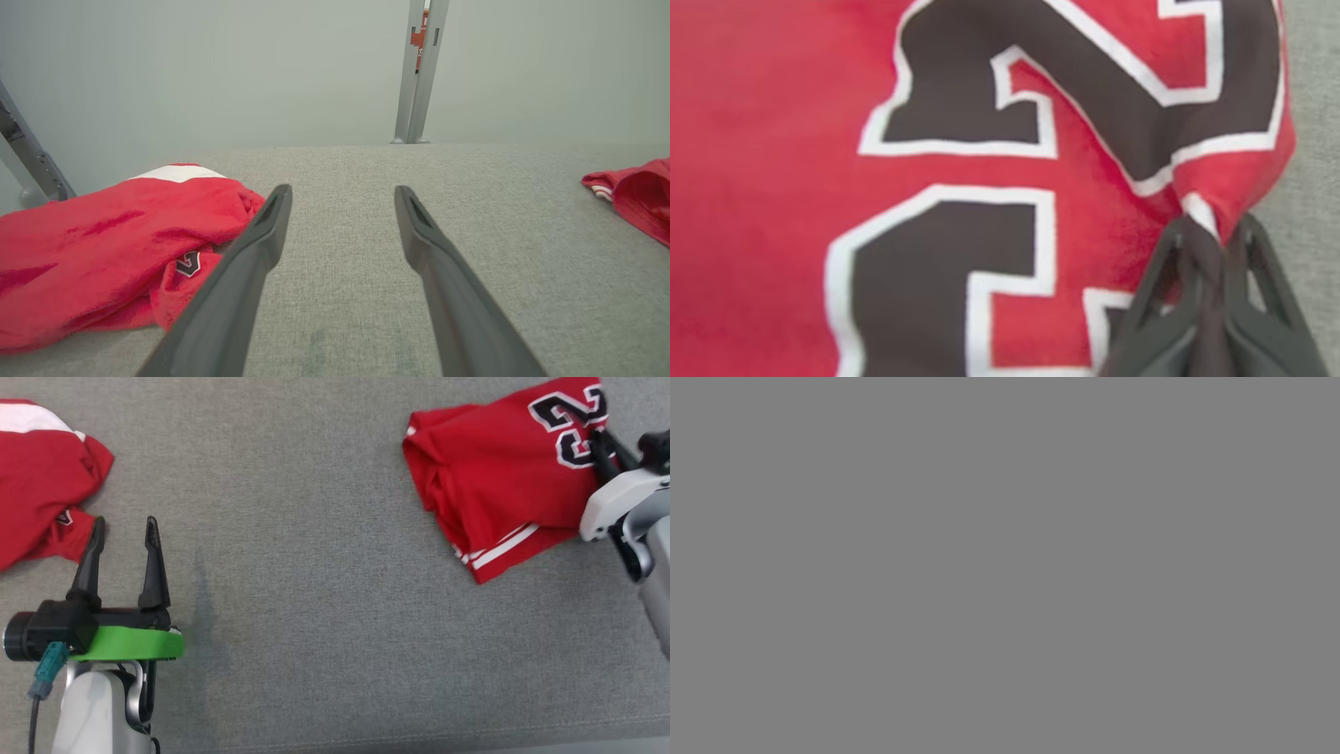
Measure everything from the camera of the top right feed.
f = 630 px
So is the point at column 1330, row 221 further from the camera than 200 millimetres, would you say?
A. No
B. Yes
A
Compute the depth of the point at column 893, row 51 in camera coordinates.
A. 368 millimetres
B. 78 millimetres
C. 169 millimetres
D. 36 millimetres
C
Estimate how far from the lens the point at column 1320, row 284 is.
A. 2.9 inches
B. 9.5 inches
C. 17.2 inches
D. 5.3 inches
D
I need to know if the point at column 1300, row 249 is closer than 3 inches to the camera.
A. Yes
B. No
B
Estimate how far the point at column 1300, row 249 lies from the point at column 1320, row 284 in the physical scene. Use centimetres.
1.0 centimetres
